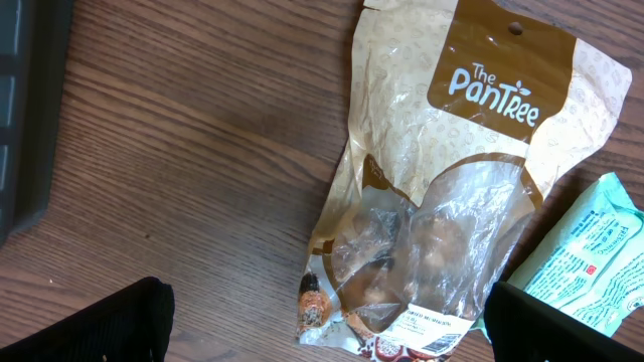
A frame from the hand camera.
Input: Am I to the right of the Pantree snack bag near [488, 96], meaning I should slide left?
A: No
B: Yes
Output: A
Input: hmm, the teal packet... left of my hand or right?
A: left
B: right
Output: B
Input: In the gripper frame, how far must I translate up or down so I'm aligned with the Pantree snack bag near [488, 96]?
A: down by 40mm
B: up by 40mm
Output: B
Input: What's the z-distance of the teal packet from the camera?
A: 186mm
B: 307mm
Output: A
